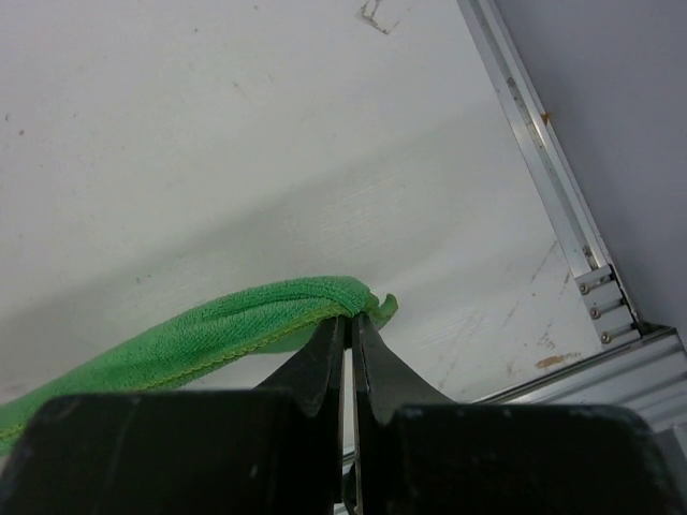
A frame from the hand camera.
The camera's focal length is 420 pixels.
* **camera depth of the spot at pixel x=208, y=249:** 490 millimeters
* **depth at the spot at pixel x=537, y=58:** 464 millimeters
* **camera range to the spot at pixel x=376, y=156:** 473 millimeters
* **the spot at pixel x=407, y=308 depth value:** 472 millimeters
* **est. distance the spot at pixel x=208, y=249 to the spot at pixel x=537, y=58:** 429 millimeters
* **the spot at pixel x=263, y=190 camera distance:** 484 millimeters
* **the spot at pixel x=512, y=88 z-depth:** 483 millimeters
